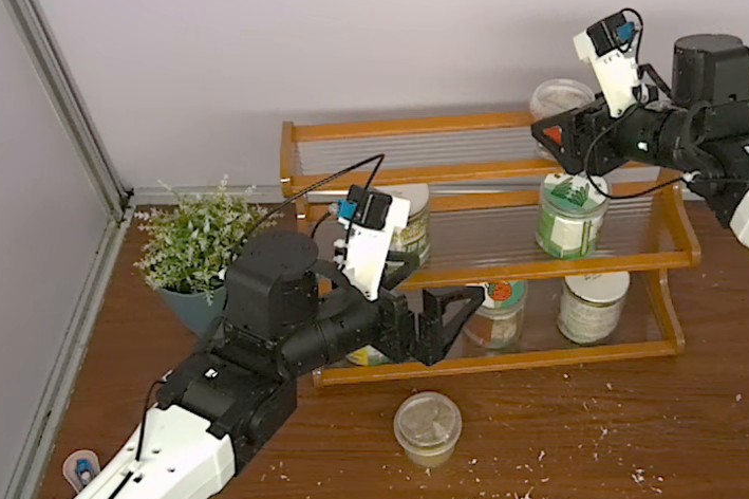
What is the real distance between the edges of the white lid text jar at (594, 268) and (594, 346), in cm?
11.3
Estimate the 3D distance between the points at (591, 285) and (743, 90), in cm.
38.0
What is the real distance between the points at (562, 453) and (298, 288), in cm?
51.3
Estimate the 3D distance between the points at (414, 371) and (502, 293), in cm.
15.3
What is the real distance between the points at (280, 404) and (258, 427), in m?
0.028
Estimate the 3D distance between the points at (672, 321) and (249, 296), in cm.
66.4
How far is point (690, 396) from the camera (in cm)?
99.6
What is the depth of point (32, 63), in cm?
104.6
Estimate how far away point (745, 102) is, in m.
0.654
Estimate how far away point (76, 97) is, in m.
1.117
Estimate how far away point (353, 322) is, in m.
0.645
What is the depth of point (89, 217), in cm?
124.1
